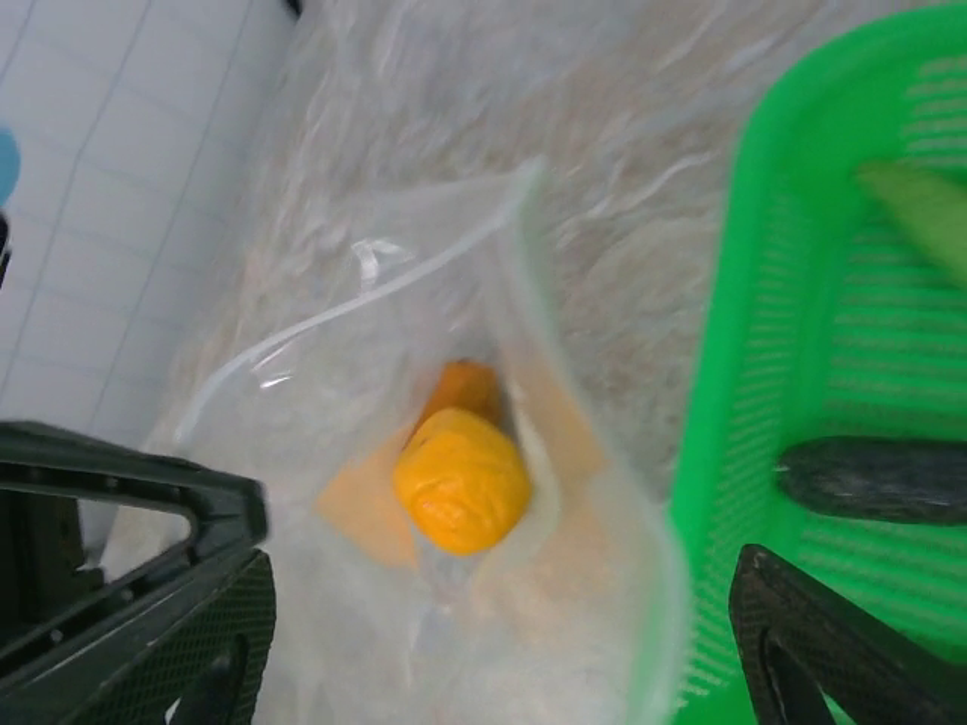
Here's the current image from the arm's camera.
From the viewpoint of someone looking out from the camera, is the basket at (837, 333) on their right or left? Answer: right
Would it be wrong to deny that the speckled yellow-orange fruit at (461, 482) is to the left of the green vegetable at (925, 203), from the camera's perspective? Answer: yes
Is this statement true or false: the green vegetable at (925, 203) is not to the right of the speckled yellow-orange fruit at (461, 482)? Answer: false
